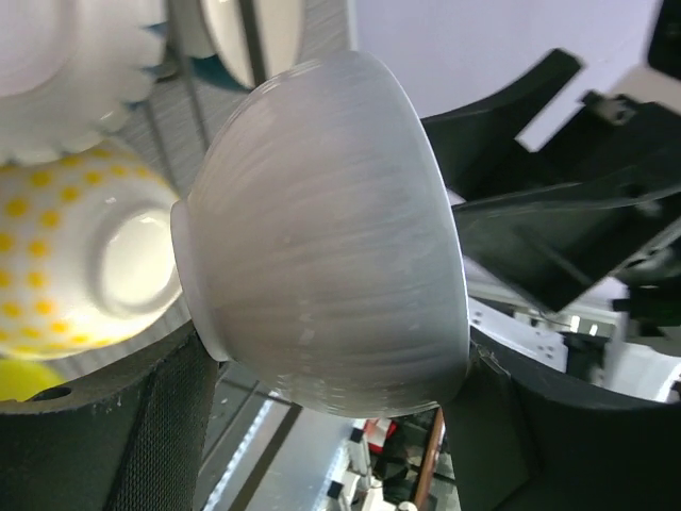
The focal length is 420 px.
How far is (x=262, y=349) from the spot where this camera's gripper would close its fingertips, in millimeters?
45

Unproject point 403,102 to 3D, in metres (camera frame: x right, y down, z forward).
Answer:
(0.014, -0.035, 0.095)

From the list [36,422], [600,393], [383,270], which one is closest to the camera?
[36,422]

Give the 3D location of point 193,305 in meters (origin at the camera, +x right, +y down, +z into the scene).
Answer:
(-0.039, 0.013, 0.111)

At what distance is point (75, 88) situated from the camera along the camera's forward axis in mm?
126

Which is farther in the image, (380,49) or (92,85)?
(380,49)

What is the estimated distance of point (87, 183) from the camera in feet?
0.572

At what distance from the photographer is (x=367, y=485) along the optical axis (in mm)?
983

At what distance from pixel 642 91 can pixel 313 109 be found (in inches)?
8.63

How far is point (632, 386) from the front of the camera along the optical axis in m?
0.422

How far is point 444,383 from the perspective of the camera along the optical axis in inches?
4.03

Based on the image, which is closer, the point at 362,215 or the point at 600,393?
the point at 600,393

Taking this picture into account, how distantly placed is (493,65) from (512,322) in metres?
0.355

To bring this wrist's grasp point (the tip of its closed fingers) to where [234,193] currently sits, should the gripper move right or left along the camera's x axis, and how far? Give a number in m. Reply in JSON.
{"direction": "left", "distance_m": 0.023}

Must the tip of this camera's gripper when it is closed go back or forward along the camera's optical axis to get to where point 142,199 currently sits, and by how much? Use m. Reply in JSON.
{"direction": "forward", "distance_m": 0.041}

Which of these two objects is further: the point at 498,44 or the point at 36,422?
the point at 498,44

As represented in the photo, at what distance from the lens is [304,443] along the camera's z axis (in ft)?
2.070

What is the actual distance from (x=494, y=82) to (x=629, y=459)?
63.4 cm

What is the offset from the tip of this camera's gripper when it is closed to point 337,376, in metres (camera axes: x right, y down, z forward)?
(0.002, 0.011, -0.048)

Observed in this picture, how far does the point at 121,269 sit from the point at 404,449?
411.1 cm

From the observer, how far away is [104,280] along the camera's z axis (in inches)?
6.94

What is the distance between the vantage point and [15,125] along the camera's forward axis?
125 mm

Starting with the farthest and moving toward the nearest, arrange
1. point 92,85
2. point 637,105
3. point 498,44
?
point 498,44
point 637,105
point 92,85

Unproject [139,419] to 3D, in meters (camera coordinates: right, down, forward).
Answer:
(-0.035, 0.028, 0.072)

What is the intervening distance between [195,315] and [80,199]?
9.9 centimetres

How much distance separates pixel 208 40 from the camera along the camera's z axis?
0.760 ft

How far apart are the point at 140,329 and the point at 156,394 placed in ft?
0.483
